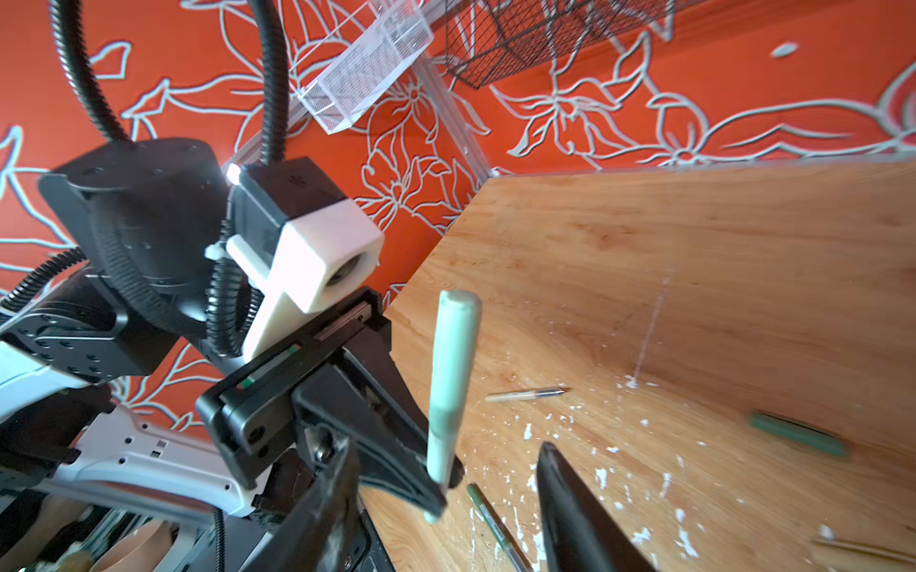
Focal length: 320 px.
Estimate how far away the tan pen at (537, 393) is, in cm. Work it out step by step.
Real size ≈ 11.9 cm
Opposite edges: (485, 398), (567, 391)
Apparent size = √((567 - 485)² + (398 - 391)²) = 82 px
Depth = focal length × real size / apparent size = 320 × 11.9 / 82 = 46.4 cm
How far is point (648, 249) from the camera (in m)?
0.484
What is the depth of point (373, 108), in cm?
74.8
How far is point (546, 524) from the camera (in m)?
0.086
